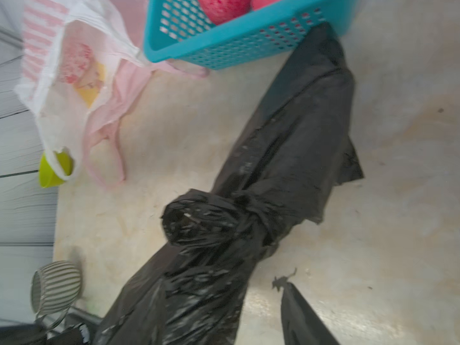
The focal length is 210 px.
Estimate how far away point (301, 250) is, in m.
0.235
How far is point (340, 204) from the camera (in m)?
0.217
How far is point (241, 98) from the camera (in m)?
0.299
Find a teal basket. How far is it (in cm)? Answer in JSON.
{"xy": [281, 31], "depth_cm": 20.8}
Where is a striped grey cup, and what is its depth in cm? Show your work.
Location: (57, 278)
Edges: (31, 284), (77, 297)
Apparent size = sqrt((77 - 31)**2 + (297 - 284)**2) = 48 px
True size ~ 10.2 cm
Depth = focal length * true size / apparent size = 210 * 10.2 / 48 = 44.6 cm
